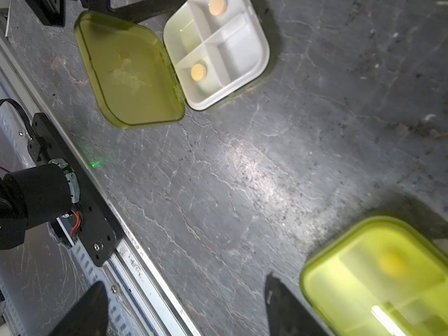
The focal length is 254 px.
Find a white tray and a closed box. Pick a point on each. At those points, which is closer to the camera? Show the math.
White tray: pixel (217, 38), depth ≈ 16.6 cm
Closed box: pixel (411, 298), depth ≈ 12.7 cm
Comparison: 12.7 < 16.6
Closer: closed box
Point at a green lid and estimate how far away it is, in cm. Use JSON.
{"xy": [128, 70], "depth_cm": 17.1}
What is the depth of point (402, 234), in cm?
12.5
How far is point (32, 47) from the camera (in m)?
0.34
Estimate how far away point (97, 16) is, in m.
0.16
